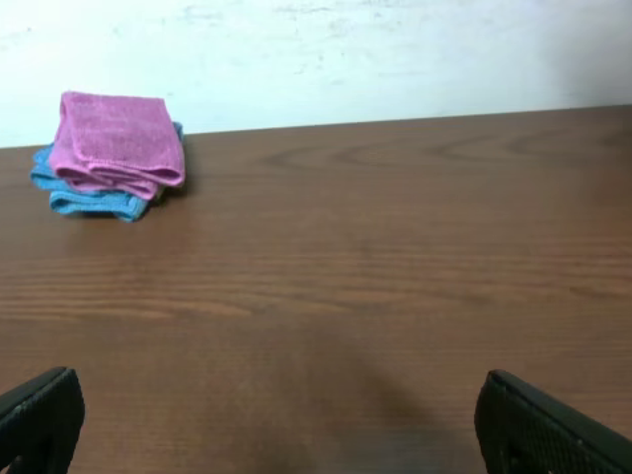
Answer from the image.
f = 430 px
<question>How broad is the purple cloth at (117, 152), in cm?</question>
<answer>That'd be about 12.2 cm.</answer>
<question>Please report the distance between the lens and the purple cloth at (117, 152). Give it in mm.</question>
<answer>About 418 mm.</answer>
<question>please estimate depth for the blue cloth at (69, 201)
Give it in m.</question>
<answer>Roughly 0.439 m from the viewpoint.</answer>
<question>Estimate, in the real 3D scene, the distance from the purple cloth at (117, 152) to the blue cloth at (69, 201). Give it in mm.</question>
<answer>They're about 76 mm apart.</answer>
